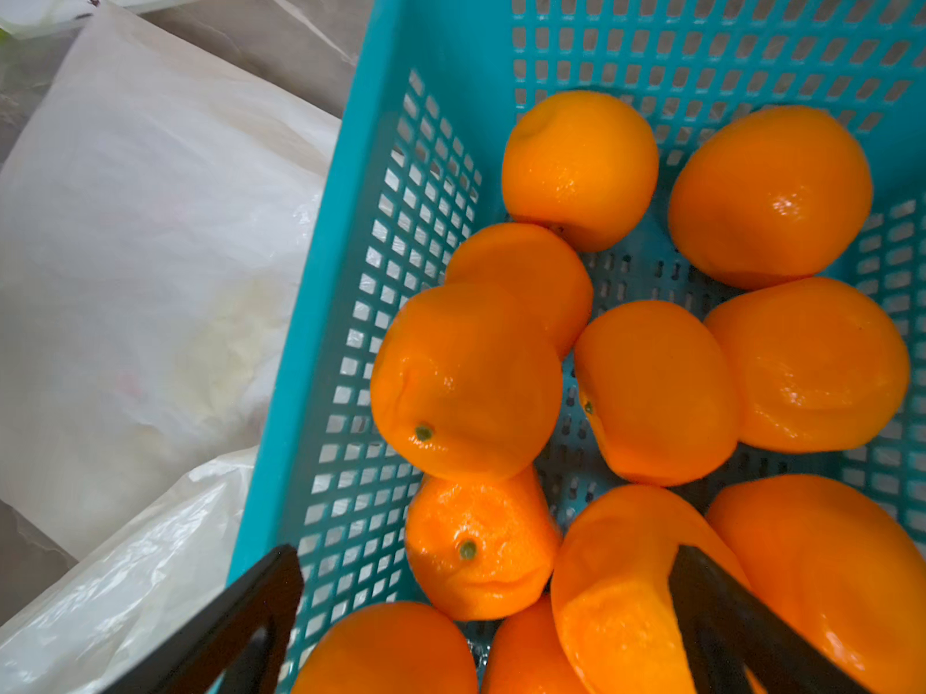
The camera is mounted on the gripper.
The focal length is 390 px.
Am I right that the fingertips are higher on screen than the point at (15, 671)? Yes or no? yes
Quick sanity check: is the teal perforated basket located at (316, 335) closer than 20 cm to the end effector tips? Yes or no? yes
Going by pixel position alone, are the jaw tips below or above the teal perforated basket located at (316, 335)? below
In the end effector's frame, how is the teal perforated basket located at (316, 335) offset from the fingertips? left by 6.0 cm, up by 3.0 cm, forward by 6.1 cm
